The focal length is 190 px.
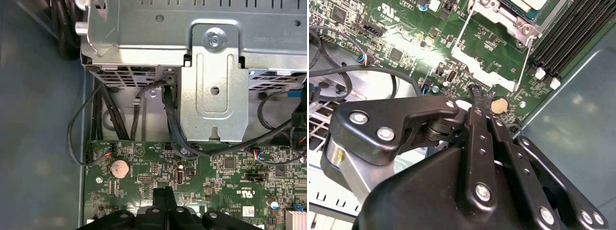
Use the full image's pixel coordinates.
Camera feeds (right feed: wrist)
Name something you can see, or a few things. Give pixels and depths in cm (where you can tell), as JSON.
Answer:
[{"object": "cpu cover", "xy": [477, 67]}, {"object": "coin battery", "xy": [499, 103], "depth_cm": 21.4}]

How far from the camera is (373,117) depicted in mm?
74

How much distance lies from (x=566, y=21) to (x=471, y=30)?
0.284ft

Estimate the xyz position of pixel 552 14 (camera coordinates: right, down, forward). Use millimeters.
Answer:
(81, -89, 168)

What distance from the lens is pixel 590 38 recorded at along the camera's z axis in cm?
17.8

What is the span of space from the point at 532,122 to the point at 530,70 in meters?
0.068

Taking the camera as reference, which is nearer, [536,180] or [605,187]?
[536,180]

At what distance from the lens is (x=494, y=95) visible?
215 millimetres

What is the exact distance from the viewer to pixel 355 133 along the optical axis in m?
0.064

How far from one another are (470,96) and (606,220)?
0.371ft

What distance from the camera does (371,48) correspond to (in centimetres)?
18.9

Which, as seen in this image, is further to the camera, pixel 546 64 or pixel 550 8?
pixel 546 64

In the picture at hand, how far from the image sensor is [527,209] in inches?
2.62

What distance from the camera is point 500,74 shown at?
202mm

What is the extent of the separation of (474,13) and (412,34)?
0.061 metres

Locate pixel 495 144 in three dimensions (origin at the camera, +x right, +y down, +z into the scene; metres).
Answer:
(0.019, 0.018, 0.110)

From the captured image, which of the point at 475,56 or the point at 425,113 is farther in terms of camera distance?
the point at 475,56

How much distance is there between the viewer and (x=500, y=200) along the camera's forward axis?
72mm
